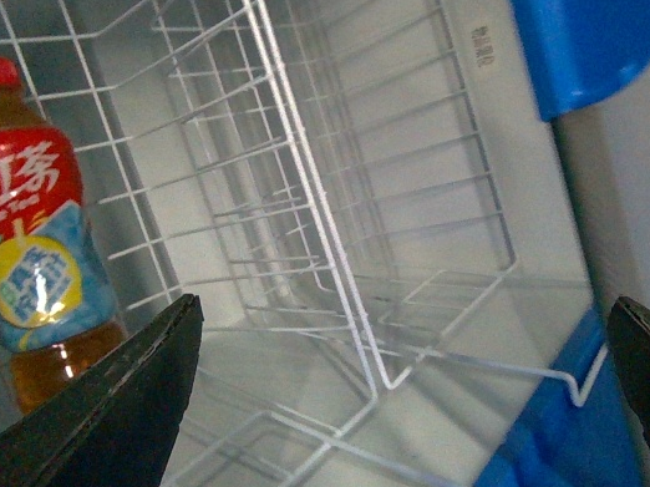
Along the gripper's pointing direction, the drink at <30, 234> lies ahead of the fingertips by 5.5 in.
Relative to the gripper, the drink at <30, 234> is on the left.
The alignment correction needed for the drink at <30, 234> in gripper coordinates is 7.2 in to the left and 3.0 in down.
